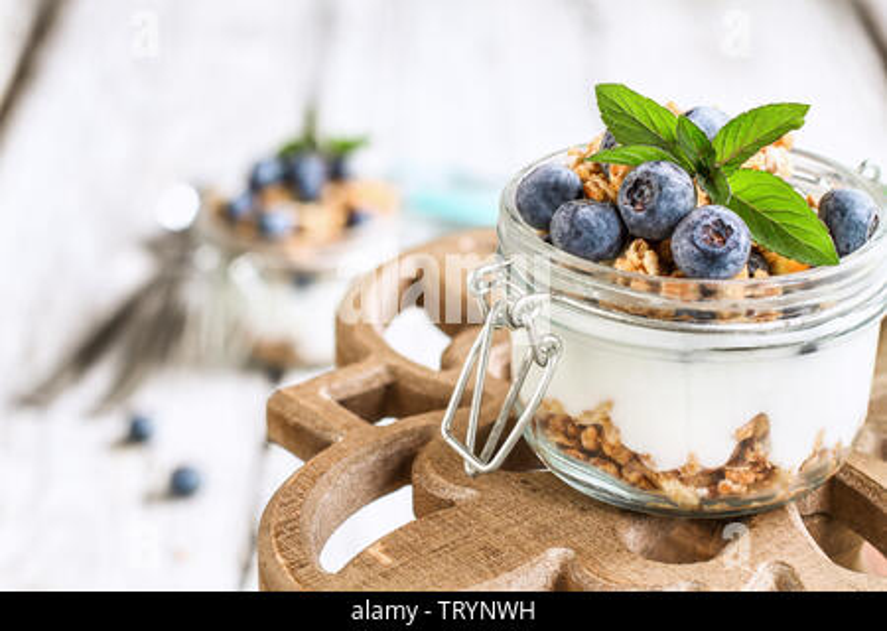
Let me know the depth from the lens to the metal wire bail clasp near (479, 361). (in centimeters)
I'd say 43.3 cm.

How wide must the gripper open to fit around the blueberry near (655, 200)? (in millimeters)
Something like 17 mm.

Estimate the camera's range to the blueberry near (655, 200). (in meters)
0.382 m, roughly.

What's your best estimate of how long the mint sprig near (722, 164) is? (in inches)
2.5 in end to end.

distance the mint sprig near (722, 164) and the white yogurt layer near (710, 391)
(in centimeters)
Best guess: 5.0 cm.

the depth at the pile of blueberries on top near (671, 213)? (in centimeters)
38.2 cm.

